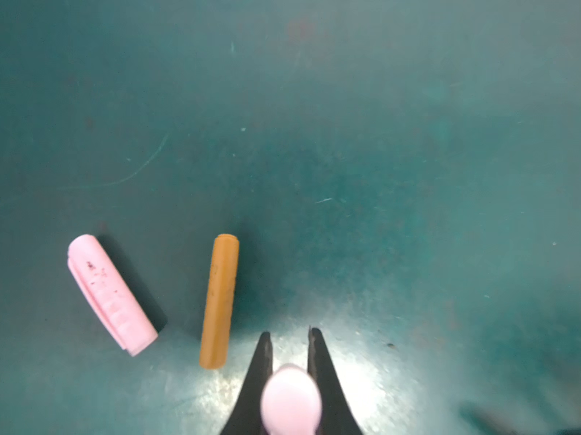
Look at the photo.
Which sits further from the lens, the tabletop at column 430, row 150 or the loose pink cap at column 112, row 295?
tabletop
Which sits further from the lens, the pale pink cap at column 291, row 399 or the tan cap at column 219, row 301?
tan cap
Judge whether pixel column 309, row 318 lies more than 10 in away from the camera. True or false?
false
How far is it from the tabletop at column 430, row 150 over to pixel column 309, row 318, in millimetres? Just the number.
126
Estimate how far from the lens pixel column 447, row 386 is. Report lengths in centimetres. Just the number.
15.3
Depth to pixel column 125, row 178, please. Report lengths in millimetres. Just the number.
129
